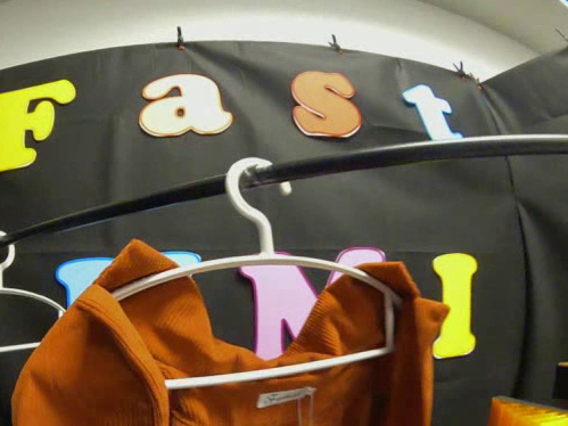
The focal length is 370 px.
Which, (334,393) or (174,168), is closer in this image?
(334,393)

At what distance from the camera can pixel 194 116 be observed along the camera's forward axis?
0.921 metres

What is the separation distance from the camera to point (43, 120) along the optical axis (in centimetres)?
81.9

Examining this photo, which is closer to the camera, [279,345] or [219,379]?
[219,379]

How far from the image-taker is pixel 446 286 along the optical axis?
884 mm

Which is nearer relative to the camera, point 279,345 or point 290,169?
point 290,169

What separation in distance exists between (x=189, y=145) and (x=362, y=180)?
444mm

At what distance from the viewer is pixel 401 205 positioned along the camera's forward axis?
91.9 cm

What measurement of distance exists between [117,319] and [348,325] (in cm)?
23.1

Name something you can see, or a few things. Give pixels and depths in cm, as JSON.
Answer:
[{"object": "rust-orange shirt", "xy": [150, 417], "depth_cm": 17.5}, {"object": "black rail", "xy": [424, 155], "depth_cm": 27.5}]

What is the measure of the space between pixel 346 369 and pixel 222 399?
0.434ft

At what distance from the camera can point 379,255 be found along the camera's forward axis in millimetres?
862

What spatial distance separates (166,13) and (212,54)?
370 mm

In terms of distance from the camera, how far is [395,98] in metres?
1.043

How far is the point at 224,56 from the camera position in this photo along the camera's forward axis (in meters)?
1.029

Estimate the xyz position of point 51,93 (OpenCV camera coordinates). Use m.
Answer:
(-0.617, -0.434, 0.856)

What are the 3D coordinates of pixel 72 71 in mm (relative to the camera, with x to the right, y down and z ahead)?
(-577, -530, 905)

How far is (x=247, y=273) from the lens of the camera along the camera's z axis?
2.568 feet
